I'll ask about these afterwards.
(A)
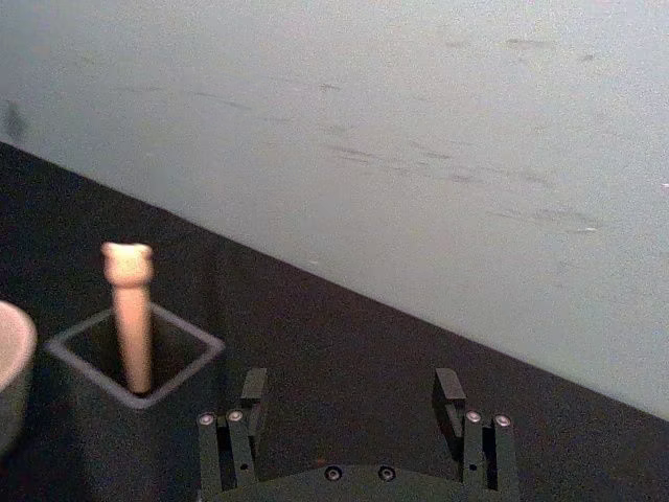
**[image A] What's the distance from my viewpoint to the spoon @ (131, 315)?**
Around 0.212 metres

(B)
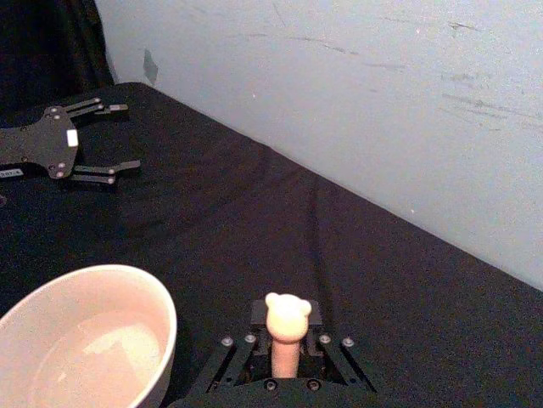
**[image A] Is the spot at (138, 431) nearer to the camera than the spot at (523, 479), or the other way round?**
The spot at (138, 431)

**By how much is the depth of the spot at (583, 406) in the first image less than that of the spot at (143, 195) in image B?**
0.082 metres

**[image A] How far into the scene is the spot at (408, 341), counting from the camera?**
Around 0.424 metres

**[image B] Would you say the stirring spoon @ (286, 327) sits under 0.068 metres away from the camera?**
Nope

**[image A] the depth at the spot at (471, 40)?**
Around 0.350 metres

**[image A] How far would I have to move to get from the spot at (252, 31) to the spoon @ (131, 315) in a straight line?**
Around 0.357 metres

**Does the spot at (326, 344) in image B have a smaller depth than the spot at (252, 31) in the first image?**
Yep

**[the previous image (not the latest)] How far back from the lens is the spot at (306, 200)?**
Around 0.490 metres

